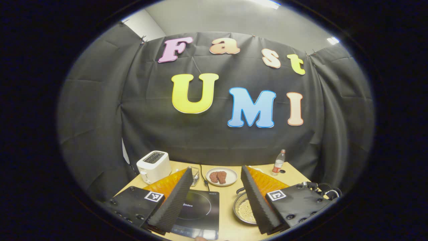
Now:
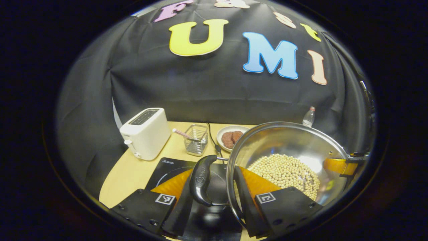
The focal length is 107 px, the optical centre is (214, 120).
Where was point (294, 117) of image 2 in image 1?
[269, 158]
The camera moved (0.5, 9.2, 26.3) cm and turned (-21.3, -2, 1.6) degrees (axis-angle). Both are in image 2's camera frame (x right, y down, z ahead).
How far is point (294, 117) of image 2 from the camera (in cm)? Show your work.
In image 1: (269, 158)
Lens distortion: too large to triangulate
Depth ≈ 51.5 cm
